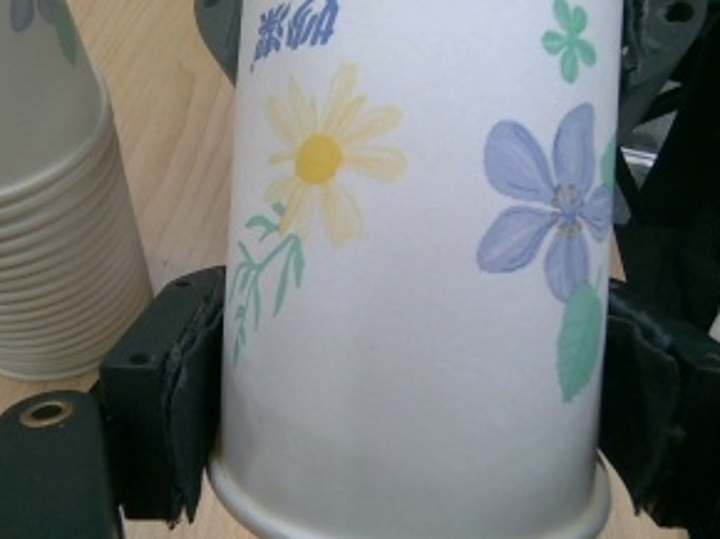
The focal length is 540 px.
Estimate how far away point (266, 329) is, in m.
0.072
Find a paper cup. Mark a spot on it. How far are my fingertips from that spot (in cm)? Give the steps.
Where the fingertips would meet: at (388, 307), depth ≈ 11.2 cm
Paper cup: at (408, 465), depth ≈ 6.6 cm
Ahead = object depth − fingertip depth = 6.6 − 11.2 = -4.6 cm
Right of the fingertips ≈ -0.2 cm
Down from the fingertips ≈ 1.9 cm
Straight-line distance = √(ahead² + right² + down²) = √((-4.6)² + (-0.2)² + 1.9²) = 5.0 cm
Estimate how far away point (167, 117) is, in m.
0.288
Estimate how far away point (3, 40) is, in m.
0.110
